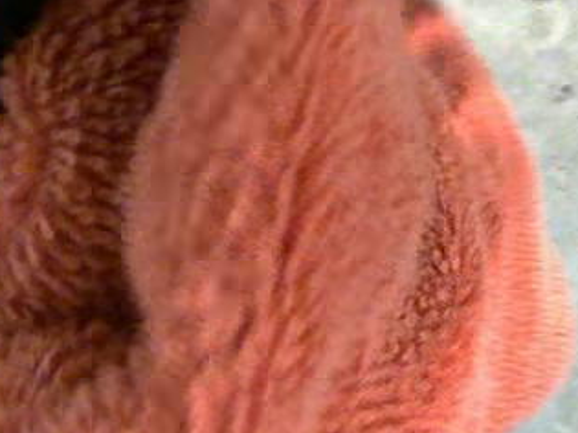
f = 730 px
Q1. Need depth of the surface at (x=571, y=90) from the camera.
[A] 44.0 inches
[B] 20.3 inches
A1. B

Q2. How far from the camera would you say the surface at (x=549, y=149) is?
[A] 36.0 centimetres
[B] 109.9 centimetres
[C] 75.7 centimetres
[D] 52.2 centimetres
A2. D

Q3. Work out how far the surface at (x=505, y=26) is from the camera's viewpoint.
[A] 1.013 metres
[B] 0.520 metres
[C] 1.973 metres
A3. B

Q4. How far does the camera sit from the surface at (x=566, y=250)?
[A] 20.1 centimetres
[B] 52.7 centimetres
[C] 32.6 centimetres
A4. B

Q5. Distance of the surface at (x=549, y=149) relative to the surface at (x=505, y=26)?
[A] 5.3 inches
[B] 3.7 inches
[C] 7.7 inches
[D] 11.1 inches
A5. B

